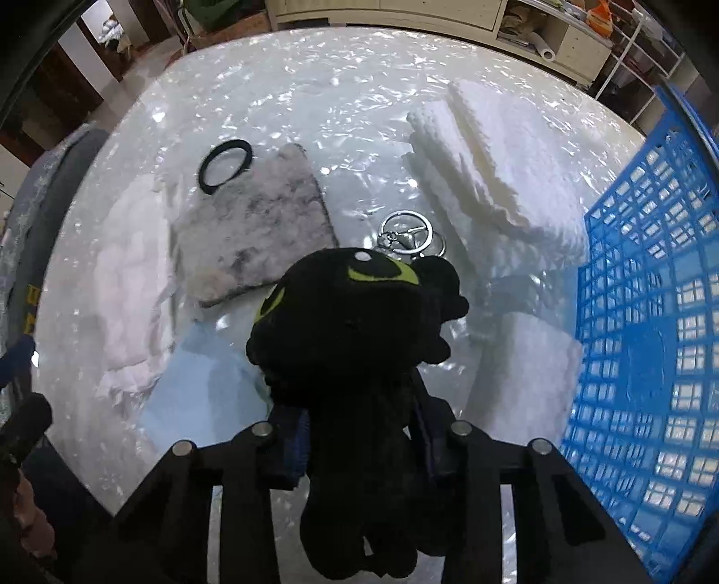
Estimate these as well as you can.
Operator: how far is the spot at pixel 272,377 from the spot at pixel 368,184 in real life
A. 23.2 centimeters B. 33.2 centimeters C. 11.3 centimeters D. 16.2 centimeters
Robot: C
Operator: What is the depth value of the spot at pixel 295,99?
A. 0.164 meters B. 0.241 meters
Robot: A
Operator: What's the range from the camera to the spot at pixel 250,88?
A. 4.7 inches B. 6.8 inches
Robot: B
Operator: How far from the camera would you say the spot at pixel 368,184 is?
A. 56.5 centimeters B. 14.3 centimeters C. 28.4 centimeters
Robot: B
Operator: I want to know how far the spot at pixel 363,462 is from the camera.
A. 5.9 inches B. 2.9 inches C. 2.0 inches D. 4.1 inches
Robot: B
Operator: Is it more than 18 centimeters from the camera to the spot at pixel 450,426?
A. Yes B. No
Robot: B
